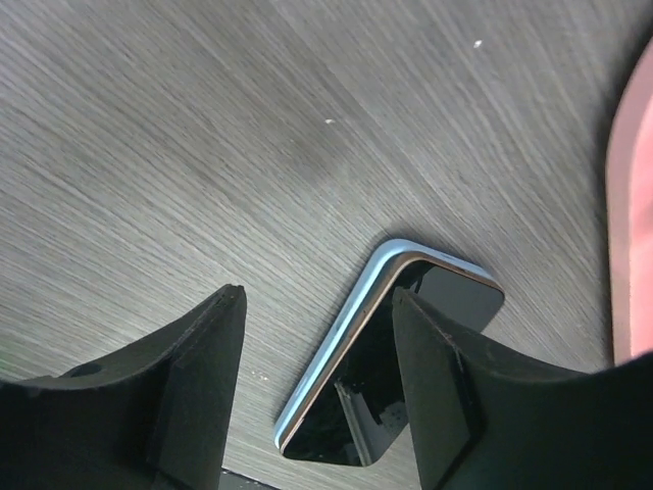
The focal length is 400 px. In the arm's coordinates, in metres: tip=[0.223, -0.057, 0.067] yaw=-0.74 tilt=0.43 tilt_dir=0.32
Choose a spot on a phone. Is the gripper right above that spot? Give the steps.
Phone: pixel (343, 415)
Spot straight below the gripper: (293, 228)
Error right in the image ≈ 0.025 m
Error up in the image ≈ -0.126 m
Image right, in the arm's axes = (cos(yaw), sin(yaw)) = (cos(-0.74), sin(-0.74)) = (0.738, -0.674)
Image up, in the arm's axes = (-sin(yaw), cos(yaw)) = (0.674, 0.738)
Move = error right · image right + error up · image up = 0.025 · (0.738, -0.674) + (-0.126) · (0.674, 0.738) = (-0.066, -0.110) m
New position = tip + move = (0.223, -0.057) + (-0.066, -0.110) = (0.157, -0.167) m
Length of the move = √((-0.066)² + (-0.110)²) = 0.128 m
Lined up (within 0.02 m)? 0.128 ≥ 0.02, so no
